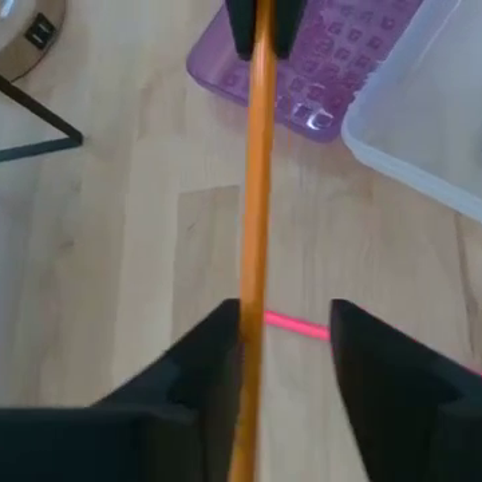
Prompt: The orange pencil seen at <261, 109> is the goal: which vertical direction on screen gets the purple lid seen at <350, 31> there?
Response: down

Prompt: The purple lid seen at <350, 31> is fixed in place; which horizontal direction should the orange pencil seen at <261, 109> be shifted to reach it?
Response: right

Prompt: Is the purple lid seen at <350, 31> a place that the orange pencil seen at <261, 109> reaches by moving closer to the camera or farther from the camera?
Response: farther

